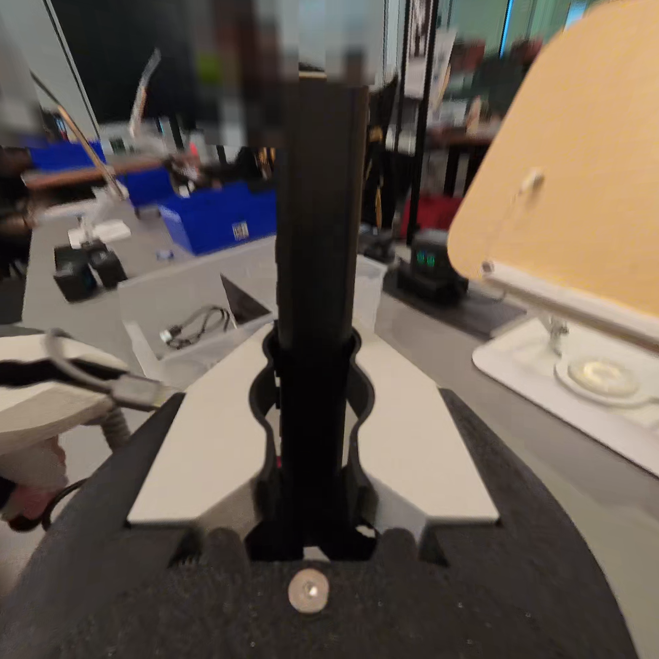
1. Estimate the camera's range to the spot at 446,108. Measure in cm. Just the number.
273
2. Which sits in front relative to the camera, the spot at 18,17 or the spot at 208,391?
spot at 208,391
3. What's the 3D distance the spot at 450,411 to the spot at 173,195? Measure in cm. Just the number.
163
4. The spot at 450,411 or the spot at 149,103: which one is farther away from the camera?
spot at 149,103
